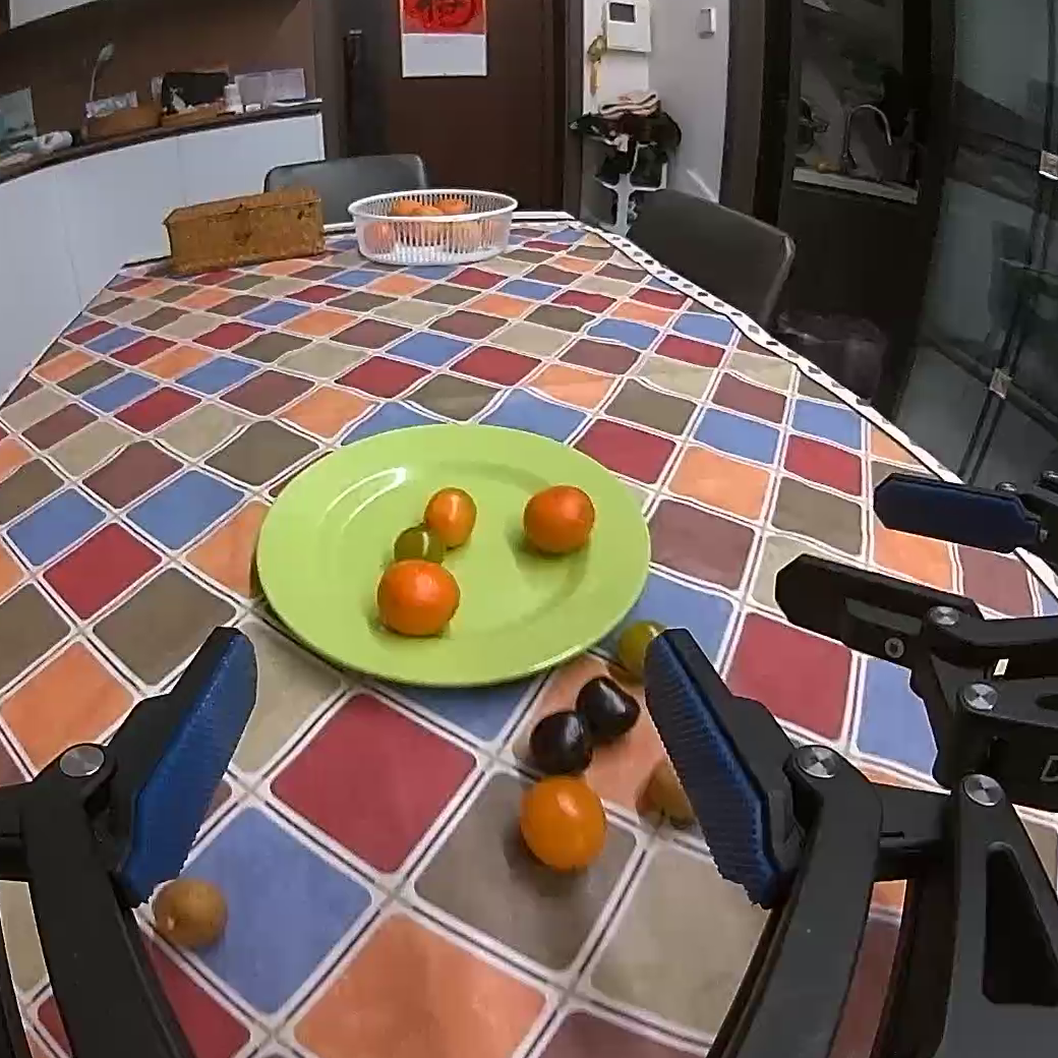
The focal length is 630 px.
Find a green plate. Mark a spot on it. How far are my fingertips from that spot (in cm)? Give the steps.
Where the fingertips would meet: at (448, 636), depth: about 13.1 cm
Green plate: at (533, 609), depth: about 31.5 cm
Forward = object depth - fingertip depth = 31.5 - 13.1 = 18.4 cm
Right of the fingertips: about 4.3 cm
Down from the fingertips: about 3.5 cm
Straight-line distance = sqrt(forward^2 + right^2 + down^2) = sqrt(18.4^2 + 4.3^2 + 3.5^2) = 19.2 cm
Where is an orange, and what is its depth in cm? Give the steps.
Location: (419, 596)
Edges: (376, 598), (459, 598)
Size in pixels = 459 - 376 = 83 px
Real size: about 3.9 cm
Distance = focal length * real size / size in pixels = 630 * 3.9 / 83 = 29.6 cm
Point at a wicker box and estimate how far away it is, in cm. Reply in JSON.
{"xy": [279, 224], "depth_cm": 90.8}
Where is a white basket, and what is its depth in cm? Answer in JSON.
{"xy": [459, 238], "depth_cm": 88.2}
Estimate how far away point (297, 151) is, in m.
1.737
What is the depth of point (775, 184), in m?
1.685
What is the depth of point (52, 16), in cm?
125.6
